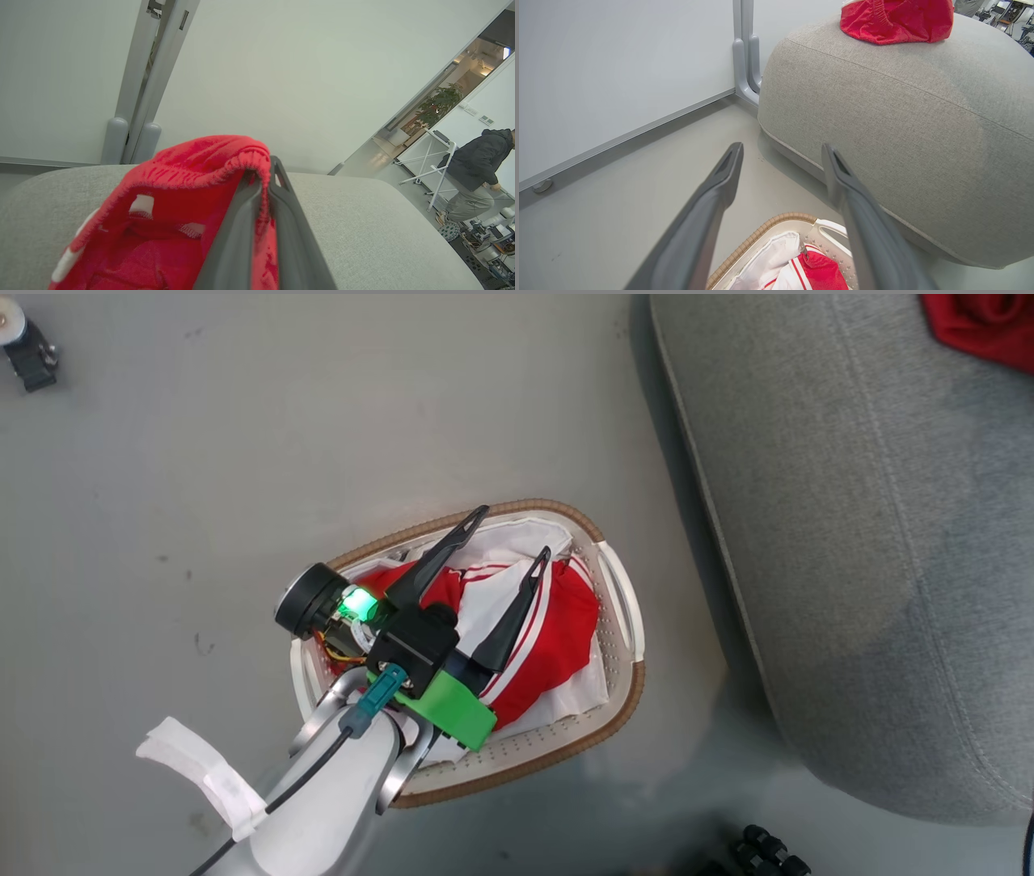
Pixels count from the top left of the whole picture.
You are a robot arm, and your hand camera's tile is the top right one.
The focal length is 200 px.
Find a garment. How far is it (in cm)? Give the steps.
Position in the image: (893, 18)
Endpoints: (839, 22), (952, 22)
Span in the image = 952 − 839 = 113 px
Real span ≈ 17.1 cm
Distance from the camera = focal length × real span ÷ span in the image = 200 × 17.1 ÷ 113 = 30.3 cm
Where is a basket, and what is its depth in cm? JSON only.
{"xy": [756, 238], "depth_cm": 27.3}
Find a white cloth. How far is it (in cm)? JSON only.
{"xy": [776, 251], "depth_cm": 31.4}
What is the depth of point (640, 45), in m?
0.40
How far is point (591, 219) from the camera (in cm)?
36.5
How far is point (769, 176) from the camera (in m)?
0.51
